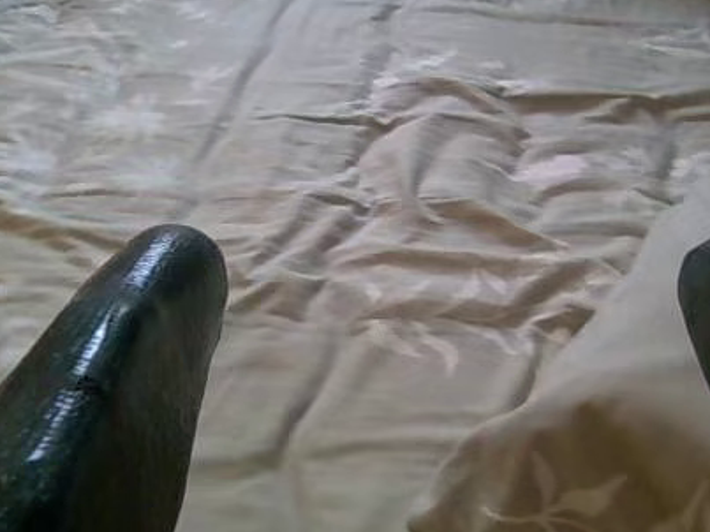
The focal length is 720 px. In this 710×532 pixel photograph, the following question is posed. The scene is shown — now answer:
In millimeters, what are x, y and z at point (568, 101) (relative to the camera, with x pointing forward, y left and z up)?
(686, -214, 165)

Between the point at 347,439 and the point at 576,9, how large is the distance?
25.45 inches

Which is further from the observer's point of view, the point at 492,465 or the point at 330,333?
the point at 330,333

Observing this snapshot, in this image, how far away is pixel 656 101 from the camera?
0.678 metres

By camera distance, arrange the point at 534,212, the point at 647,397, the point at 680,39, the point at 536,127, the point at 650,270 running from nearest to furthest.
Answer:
the point at 647,397
the point at 650,270
the point at 534,212
the point at 536,127
the point at 680,39

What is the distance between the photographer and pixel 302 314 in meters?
0.484

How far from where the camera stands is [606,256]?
515 millimetres

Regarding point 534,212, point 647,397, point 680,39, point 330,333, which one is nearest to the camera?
point 647,397

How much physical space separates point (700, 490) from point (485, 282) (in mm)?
235

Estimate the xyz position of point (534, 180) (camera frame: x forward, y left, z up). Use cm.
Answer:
(59.8, -15.5, 7.4)

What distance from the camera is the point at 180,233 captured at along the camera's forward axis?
9.7 cm

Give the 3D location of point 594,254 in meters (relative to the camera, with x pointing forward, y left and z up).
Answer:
(0.516, -0.179, 0.008)

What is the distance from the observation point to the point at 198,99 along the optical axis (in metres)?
0.716

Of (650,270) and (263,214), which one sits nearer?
(650,270)

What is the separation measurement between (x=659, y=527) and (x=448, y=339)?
192 millimetres

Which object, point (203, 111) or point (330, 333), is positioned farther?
point (203, 111)

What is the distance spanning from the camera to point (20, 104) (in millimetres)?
716

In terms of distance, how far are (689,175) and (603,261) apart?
6.56 inches

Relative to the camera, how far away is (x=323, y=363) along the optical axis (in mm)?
452

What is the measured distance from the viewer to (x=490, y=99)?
69.0 centimetres

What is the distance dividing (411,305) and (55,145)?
1.263ft

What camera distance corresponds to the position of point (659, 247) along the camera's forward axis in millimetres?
404

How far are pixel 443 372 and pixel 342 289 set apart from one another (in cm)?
10.0
